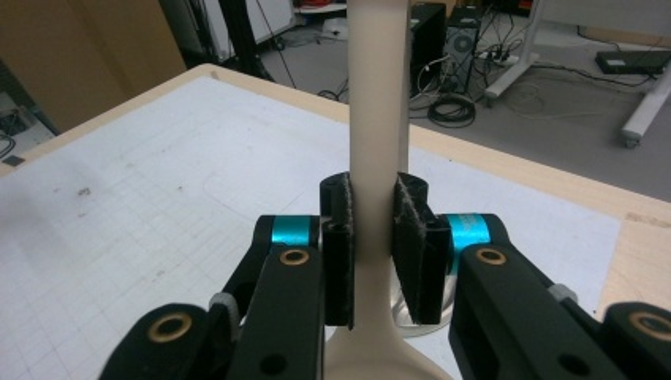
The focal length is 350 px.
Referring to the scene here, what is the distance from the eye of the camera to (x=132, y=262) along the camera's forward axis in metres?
0.405

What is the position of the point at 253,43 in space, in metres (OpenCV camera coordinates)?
(-0.362, -0.649, 1.526)

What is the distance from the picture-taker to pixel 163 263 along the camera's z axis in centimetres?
39.8

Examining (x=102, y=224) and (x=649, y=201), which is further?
(x=102, y=224)

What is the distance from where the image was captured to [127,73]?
179.9 centimetres

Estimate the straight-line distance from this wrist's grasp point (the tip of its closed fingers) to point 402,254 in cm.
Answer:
2.4

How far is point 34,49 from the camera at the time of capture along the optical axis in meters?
1.525

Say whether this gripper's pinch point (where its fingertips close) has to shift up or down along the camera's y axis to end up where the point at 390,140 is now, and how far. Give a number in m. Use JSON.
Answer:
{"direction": "up", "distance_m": 0.021}

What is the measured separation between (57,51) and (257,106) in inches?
60.90

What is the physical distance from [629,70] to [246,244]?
2135 mm

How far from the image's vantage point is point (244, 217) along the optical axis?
43.5cm

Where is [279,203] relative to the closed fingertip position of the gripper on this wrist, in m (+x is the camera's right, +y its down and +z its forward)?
(-0.081, 0.012, 0.334)

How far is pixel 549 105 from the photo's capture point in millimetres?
1616

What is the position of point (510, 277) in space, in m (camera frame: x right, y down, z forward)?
(0.032, 0.016, 0.063)

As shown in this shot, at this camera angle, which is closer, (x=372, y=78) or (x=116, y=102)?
(x=372, y=78)

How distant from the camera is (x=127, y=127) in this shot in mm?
643

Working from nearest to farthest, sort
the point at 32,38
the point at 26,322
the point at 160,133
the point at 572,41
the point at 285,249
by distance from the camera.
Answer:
1. the point at 285,249
2. the point at 26,322
3. the point at 160,133
4. the point at 32,38
5. the point at 572,41

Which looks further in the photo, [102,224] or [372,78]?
[102,224]

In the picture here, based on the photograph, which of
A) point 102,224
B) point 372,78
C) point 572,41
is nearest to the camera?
point 372,78

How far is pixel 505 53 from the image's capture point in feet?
6.434

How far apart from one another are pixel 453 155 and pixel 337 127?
0.187 metres

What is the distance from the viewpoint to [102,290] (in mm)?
380

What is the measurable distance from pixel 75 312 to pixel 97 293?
25 mm

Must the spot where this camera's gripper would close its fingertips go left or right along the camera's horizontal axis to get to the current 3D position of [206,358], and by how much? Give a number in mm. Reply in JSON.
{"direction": "left", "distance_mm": 29}

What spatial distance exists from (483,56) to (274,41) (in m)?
1.422

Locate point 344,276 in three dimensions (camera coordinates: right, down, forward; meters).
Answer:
(0.002, 0.020, 0.080)

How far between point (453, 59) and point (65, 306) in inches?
68.73
